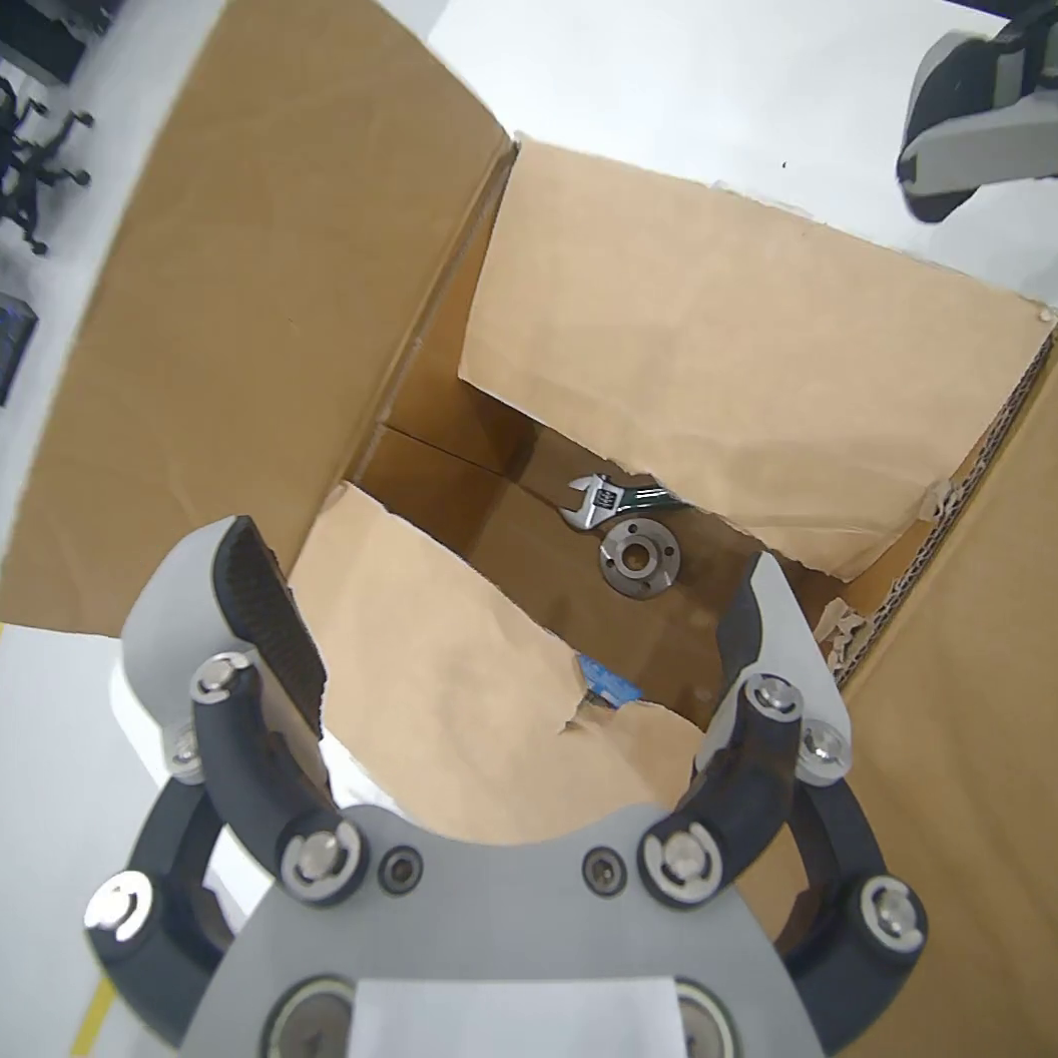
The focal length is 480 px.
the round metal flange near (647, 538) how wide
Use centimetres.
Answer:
5.7
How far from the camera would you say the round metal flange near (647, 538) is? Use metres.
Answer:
0.344
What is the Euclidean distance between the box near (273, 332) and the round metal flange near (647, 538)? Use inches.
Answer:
10.4
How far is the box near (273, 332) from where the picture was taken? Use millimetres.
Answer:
215
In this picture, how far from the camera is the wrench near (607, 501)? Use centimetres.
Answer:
36.1
